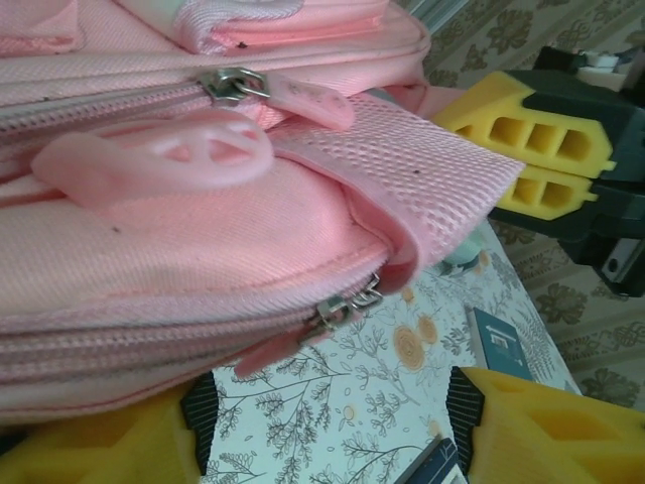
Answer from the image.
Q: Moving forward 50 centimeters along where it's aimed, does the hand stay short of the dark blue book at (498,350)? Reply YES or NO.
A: NO.
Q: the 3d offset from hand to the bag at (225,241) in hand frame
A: Move the gripper 2 centimeters left, 4 centimeters up and 0 centimeters back.
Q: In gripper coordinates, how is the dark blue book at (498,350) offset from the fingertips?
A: The fingertips will meet the dark blue book at (498,350) after a gripper-frame move of 18 centimeters right, 21 centimeters down and 26 centimeters forward.
